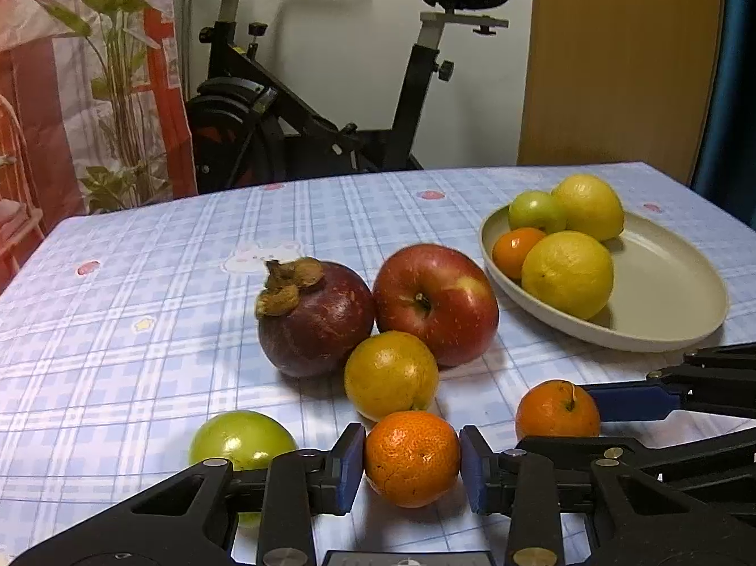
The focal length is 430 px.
Question: Turn this picture upside down. Is the mangosteen then on the right or left of the red apple?
Answer: right

Question: Starting at the red apple in the picture, which direction, right or left, leads horizontally to the green fruit at (241, 441)?
Answer: left

Question: If y grows downward from the top of the photo, does the green fruit at (241, 441) have a smaller y than the red apple?
Answer: no

